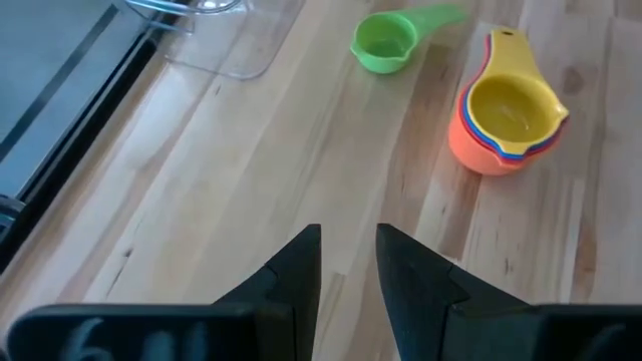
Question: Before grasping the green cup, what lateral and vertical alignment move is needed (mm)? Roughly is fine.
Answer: Slide 64 mm to the right and 91 mm up.

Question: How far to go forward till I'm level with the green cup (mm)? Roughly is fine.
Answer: Looks like 294 mm.

